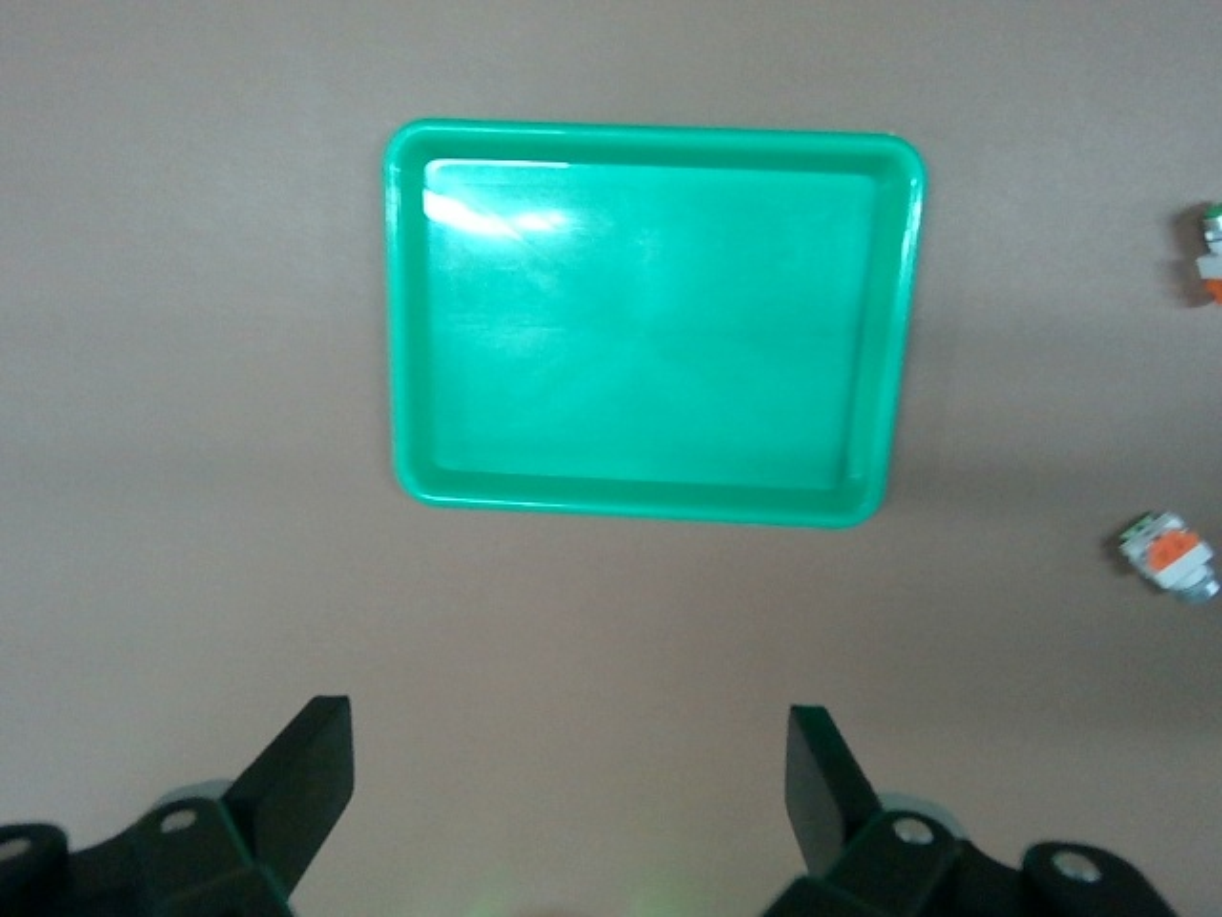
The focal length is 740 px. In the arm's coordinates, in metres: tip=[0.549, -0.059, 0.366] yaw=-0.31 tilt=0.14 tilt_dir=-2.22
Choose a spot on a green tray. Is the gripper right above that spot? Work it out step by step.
Green tray: at (411, 323)
Spot straight below the gripper: (626, 439)
Error right in the picture ≈ -0.144 m
Error up in the picture ≈ 0.084 m
Picture right, in the arm's axes = (cos(yaw), sin(yaw)) = (cos(-0.31), sin(-0.31)) = (0.952, -0.305)
Picture up, in the arm's axes = (-sin(yaw), cos(yaw)) = (0.305, 0.952)
Move = error right × picture right + error up × picture up = -0.144 × (0.952, -0.305) + 0.084 × (0.305, 0.952) = (-0.111, 0.124) m
New position = tip + move = (0.549, -0.059) + (-0.111, 0.124) = (0.438, 0.065) m
Length of the move = √((-0.111)² + 0.124²) = 0.166 m
Lined up (within 0.02 m)? 0.166 ≥ 0.02, so no
